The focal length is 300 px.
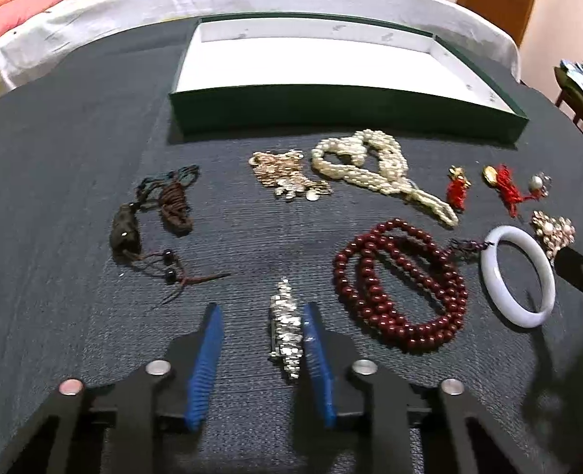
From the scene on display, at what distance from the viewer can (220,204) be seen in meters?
0.162

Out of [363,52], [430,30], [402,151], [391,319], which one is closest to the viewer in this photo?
[391,319]

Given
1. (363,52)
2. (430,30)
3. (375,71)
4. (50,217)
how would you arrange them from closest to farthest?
(50,217) → (375,71) → (363,52) → (430,30)

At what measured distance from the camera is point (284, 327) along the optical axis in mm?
119

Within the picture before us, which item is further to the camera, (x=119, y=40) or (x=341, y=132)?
(x=119, y=40)

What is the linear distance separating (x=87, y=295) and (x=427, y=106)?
0.260 metres

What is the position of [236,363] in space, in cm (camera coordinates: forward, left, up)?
(11.6, 2.2, -5.4)

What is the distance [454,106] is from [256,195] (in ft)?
0.586

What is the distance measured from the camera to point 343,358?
0.276 feet

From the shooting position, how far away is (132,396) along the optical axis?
5.9cm

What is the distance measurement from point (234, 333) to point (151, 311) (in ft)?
0.134

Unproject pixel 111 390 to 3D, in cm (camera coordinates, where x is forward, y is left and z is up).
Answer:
(6.1, 4.7, -4.2)

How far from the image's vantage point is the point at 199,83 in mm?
237

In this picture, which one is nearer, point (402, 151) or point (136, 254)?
point (136, 254)

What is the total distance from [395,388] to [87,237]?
0.169 metres

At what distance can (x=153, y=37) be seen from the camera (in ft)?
1.136

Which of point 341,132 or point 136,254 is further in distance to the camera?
point 341,132

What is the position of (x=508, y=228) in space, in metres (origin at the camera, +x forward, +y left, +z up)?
(0.162, -0.150, 0.006)

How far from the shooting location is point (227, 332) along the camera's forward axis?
0.123 meters

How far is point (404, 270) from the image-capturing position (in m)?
0.147

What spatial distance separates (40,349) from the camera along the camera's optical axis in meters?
0.103

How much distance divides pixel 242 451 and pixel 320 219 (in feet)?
0.396

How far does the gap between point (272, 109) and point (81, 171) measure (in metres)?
0.145
